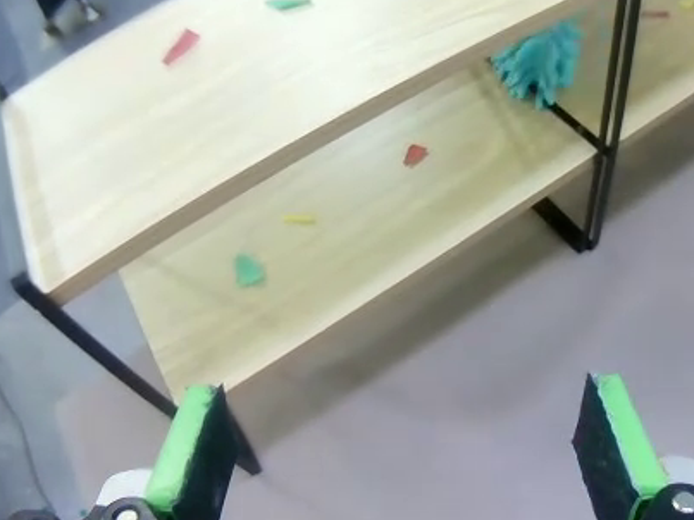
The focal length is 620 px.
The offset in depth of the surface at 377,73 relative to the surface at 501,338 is -27cm.
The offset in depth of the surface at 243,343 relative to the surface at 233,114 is 13cm.
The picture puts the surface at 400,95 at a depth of 33cm.
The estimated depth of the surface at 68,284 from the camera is 30cm.
